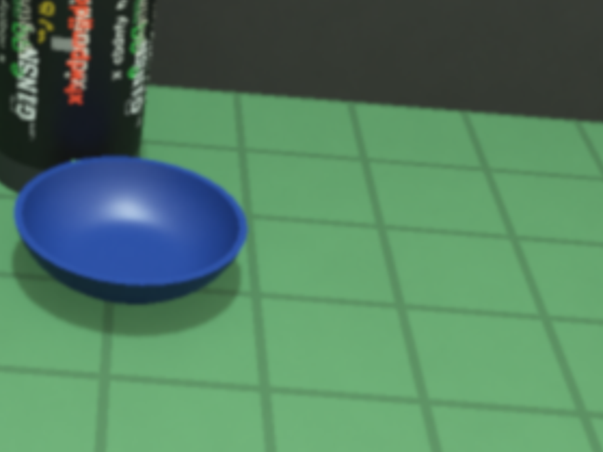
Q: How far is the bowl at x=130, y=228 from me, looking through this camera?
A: Approximately 53.1 cm
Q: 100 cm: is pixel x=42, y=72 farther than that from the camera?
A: No
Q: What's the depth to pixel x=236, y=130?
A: Approximately 62.1 cm
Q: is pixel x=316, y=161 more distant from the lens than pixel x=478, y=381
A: Yes
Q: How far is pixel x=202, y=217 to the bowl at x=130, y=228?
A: Approximately 2.9 cm
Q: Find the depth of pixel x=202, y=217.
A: Approximately 52.9 cm
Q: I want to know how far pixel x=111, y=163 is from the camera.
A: Approximately 53.4 cm
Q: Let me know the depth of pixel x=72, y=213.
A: Approximately 52.5 cm
